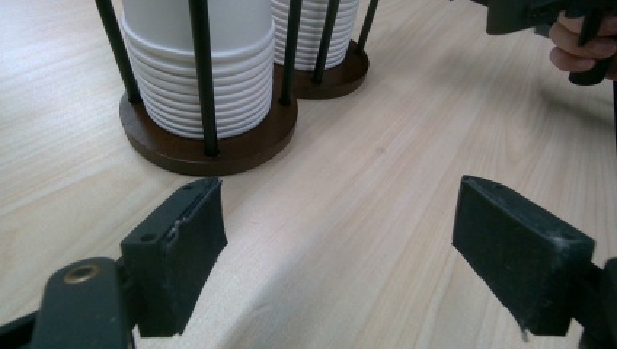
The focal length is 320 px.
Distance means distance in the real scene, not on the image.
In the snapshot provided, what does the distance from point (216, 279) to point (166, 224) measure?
79 millimetres

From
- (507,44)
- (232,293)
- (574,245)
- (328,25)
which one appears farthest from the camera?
(507,44)

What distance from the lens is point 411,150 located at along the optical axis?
21.7cm

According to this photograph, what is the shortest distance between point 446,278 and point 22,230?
199 millimetres

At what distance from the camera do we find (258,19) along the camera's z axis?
0.149 metres

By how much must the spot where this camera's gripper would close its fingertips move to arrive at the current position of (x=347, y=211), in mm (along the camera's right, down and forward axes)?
(11, 13, 61)

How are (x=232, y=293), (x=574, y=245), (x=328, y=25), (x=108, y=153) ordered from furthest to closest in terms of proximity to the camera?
1. (x=328, y=25)
2. (x=108, y=153)
3. (x=232, y=293)
4. (x=574, y=245)

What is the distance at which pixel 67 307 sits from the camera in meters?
0.051

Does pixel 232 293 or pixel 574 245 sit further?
pixel 232 293

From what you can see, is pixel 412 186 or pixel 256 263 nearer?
pixel 256 263

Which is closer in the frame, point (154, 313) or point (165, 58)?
point (154, 313)

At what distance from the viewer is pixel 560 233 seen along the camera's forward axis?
6.3 cm

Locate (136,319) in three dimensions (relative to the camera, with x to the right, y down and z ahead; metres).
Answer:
(-0.036, 0.030, 0.064)

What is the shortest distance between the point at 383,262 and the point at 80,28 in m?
0.291

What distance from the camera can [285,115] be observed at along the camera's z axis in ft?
0.665

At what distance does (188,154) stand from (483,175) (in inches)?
7.38

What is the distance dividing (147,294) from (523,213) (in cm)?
8.5

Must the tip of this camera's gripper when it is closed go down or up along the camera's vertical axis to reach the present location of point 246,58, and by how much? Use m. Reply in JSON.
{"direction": "up", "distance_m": 0.064}

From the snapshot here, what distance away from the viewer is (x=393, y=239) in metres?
0.167

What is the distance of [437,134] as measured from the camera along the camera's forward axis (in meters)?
0.234

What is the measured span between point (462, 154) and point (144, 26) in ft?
0.675

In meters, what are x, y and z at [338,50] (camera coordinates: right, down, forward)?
(0.022, -0.095, 0.240)

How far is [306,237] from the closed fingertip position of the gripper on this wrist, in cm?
5.4

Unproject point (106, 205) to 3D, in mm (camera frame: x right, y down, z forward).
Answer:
(-99, 15, 154)

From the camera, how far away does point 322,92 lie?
9.19 inches

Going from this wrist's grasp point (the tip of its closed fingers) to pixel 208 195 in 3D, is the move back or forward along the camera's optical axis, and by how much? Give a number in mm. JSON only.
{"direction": "back", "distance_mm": 28}

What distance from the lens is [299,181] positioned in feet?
0.603
